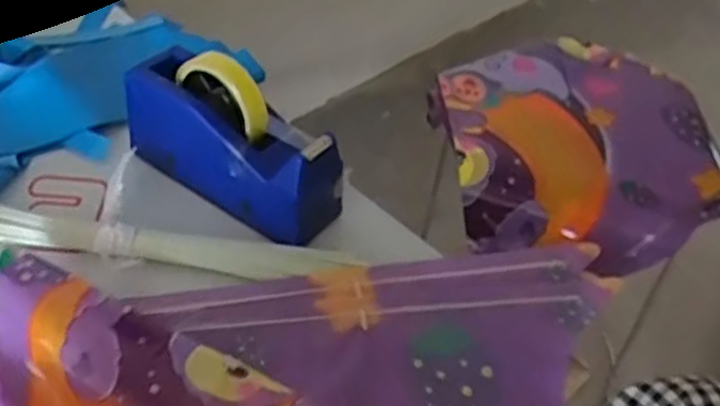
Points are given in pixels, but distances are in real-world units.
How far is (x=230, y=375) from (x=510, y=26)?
5.383 ft

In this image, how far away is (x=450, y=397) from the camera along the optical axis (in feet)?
1.873

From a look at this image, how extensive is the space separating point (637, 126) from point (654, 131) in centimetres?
2.0

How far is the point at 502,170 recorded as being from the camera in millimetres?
817

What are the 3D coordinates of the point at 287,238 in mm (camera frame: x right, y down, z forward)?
(-61, 30, 650)

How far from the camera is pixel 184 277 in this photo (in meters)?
0.621

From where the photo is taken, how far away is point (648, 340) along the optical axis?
1.271 meters

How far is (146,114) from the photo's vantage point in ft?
2.221

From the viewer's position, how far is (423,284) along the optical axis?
62.6 cm

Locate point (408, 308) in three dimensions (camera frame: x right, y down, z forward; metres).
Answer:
(0.039, 0.085, 0.613)

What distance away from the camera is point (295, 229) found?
63.8 cm

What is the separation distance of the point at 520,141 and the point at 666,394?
0.378m

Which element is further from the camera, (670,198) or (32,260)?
(670,198)

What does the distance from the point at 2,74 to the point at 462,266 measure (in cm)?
50.9

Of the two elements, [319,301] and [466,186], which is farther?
[466,186]

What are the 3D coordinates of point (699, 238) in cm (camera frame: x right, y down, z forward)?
(61.1, 6.5, 137.6)

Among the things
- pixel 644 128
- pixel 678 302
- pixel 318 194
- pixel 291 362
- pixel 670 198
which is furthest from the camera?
pixel 678 302

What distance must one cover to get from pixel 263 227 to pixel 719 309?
1.032m

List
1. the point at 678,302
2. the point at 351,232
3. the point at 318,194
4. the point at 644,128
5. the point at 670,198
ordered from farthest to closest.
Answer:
the point at 678,302 → the point at 644,128 → the point at 670,198 → the point at 351,232 → the point at 318,194

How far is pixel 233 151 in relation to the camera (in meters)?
0.641

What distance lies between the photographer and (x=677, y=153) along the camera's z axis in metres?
0.863

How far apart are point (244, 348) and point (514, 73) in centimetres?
57.3

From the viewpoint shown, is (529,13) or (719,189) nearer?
(719,189)
